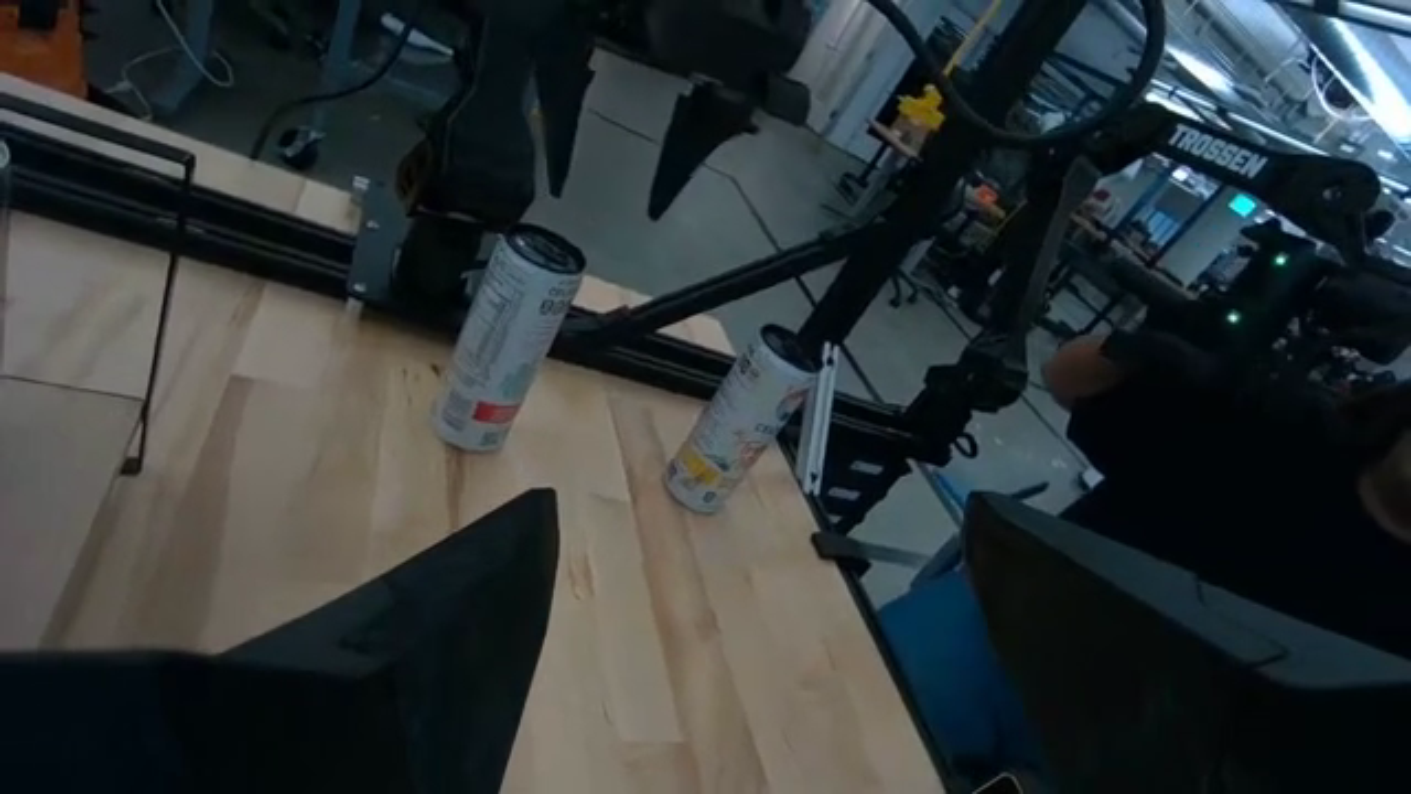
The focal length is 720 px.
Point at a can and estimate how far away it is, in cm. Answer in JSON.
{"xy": [536, 265], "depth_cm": 42.9}
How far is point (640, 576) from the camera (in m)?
0.50
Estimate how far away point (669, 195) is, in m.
0.43
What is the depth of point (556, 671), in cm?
40.7
